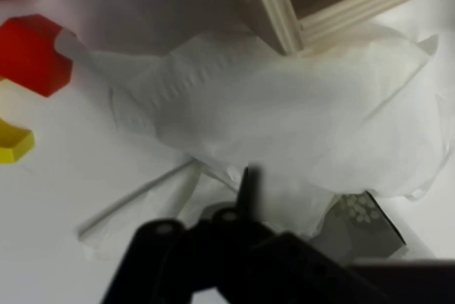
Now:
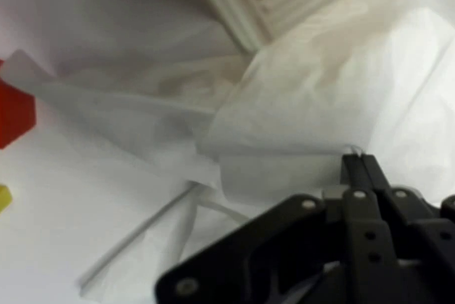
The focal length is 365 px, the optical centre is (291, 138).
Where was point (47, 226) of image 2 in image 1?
[61, 173]
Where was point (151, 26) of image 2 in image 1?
[185, 16]
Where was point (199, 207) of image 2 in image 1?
[202, 175]
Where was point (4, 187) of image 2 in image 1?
[30, 132]
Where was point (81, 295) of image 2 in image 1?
[79, 239]
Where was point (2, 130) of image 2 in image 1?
[50, 82]
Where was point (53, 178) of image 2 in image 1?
[75, 132]
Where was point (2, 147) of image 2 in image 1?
[47, 96]
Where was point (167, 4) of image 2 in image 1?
[202, 1]
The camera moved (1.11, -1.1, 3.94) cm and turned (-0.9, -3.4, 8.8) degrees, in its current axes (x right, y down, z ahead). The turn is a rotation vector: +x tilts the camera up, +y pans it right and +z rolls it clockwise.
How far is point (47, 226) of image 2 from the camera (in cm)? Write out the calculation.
Match in image 1: (61, 173)
Lens distortion: small
Without the rotation = (61, 173) rotated by (0.9, 3.4, -8.8) degrees = (98, 198)
Parallax in x = 98 − 47 = 51 px
Pixels from centre = 98 − 291 = -193 px
Depth = (focal length × move right − pixels from centre × move ahead) / parallax = (365 × 1.11 − (-193) × 3.94) / 51 = (405.15 − (-760.42)) / 51 = 1165.57 / 51 = 22.9 cm
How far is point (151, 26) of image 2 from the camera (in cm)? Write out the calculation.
Match in image 1: (185, 16)
Lens distortion: small
Without the rotation = (185, 16) rotated by (0.9, 3.4, -8.8) degrees = (190, 28)
Parallax in x = 190 − 151 = 39 px
Pixels from centre = 190 − 291 = -101 px
Depth = (focal length × move right − pixels from centre × move ahead) / parallax = (365 × 1.11 − (-101) × 3.94) / 39 = (405.15 − (-397.94)) / 39 = 803.09 / 39 = 20.6 cm
